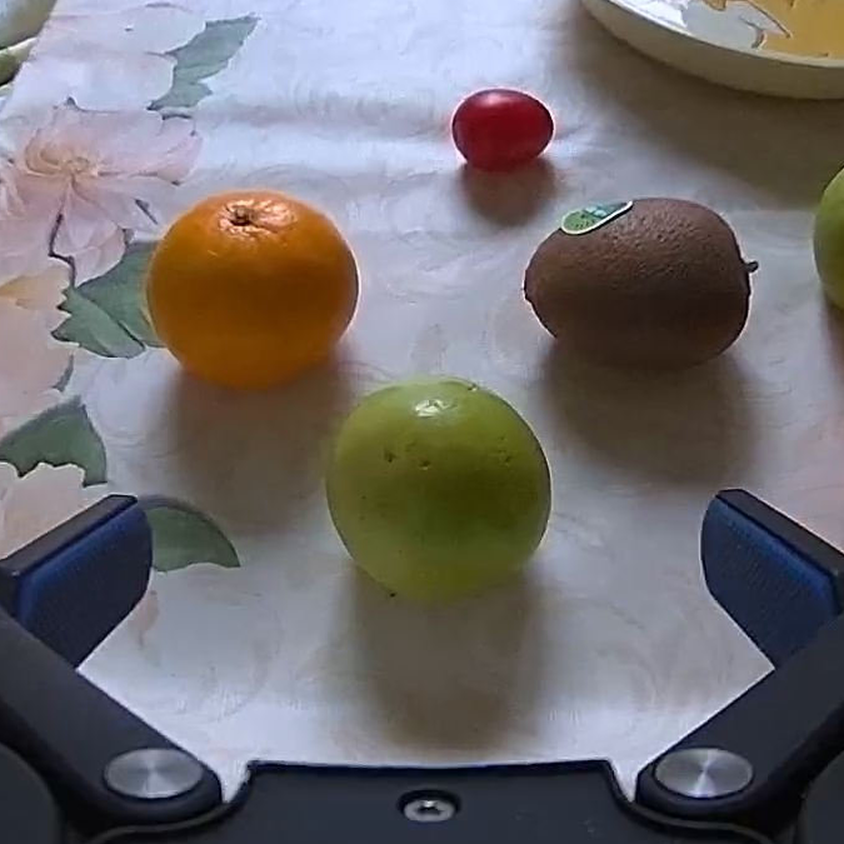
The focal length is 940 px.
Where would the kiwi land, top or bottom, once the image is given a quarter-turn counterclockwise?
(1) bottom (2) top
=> 2
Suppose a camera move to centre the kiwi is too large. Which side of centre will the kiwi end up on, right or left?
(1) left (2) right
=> 1
